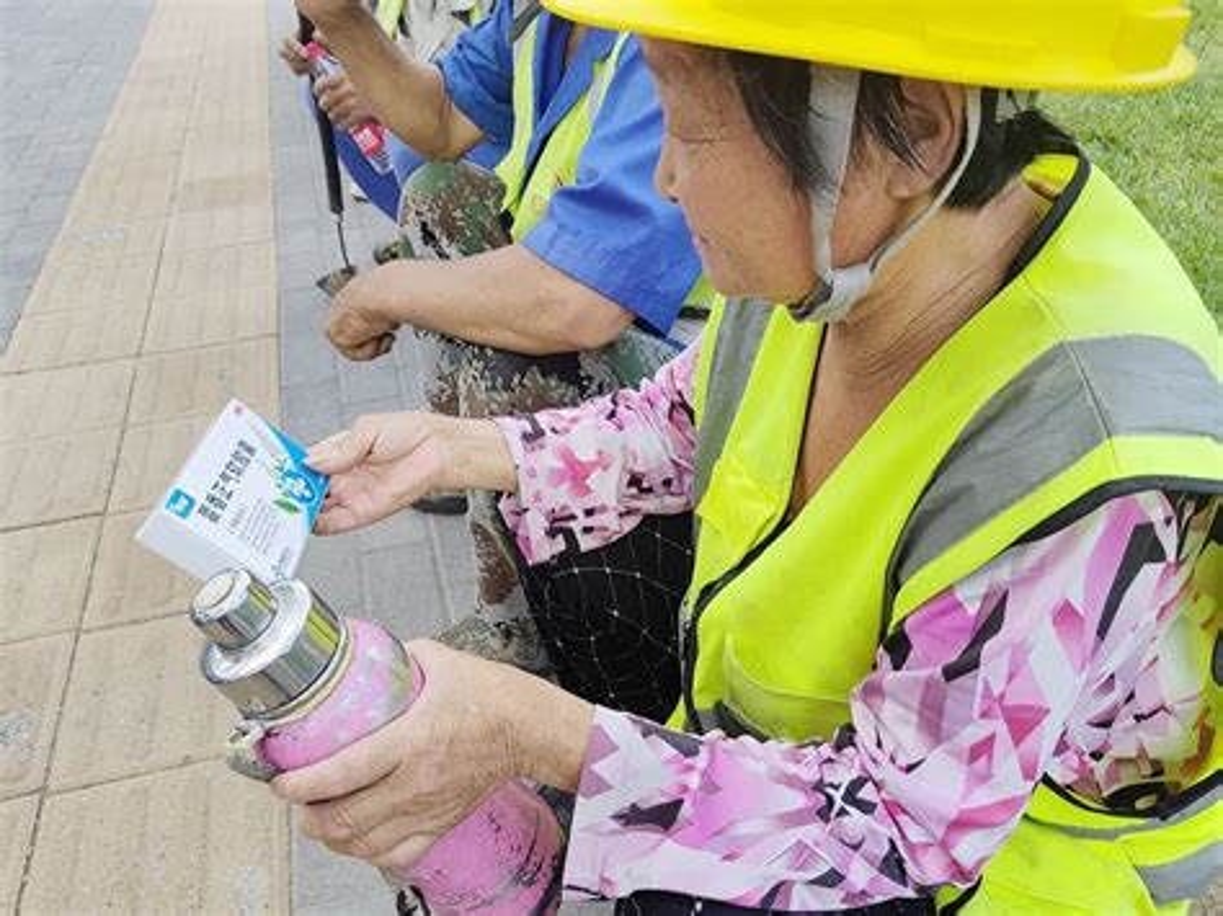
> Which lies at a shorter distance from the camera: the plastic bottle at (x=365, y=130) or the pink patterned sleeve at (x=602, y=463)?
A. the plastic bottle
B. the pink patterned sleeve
B
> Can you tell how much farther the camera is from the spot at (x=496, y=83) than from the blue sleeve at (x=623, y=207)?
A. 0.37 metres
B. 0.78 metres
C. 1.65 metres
A
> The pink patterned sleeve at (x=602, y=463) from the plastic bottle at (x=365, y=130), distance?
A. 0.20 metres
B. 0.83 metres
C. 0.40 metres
B
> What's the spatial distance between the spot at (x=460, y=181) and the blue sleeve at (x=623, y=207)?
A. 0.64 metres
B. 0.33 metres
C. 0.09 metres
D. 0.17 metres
B
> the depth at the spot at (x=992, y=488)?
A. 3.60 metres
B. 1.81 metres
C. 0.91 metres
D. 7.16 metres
C
